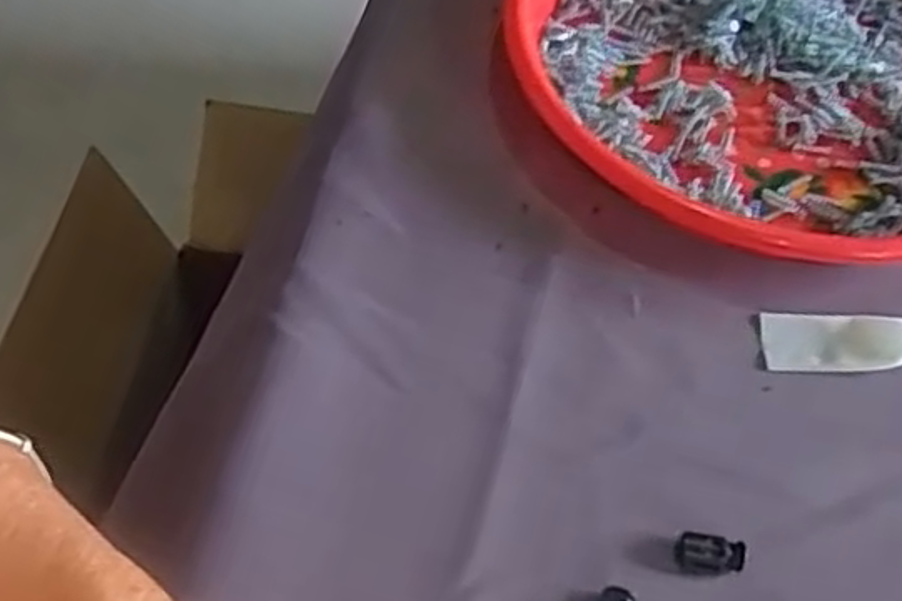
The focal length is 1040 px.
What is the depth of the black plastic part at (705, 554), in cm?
33.6
